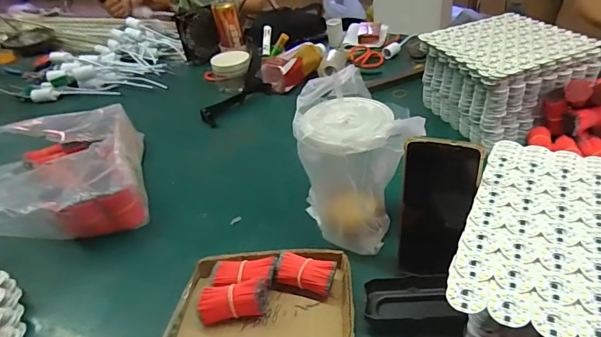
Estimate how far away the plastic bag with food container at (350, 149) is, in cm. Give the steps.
Edge pixels: (355, 66), (355, 253)
Actual size ≈ 23.6 cm
Size in pixels = 253 - 66 = 187 px
Focal length ≈ 410 px
Distance = focal length * actual size / size in pixels = 410 * 23.6 / 187 = 51.7 cm
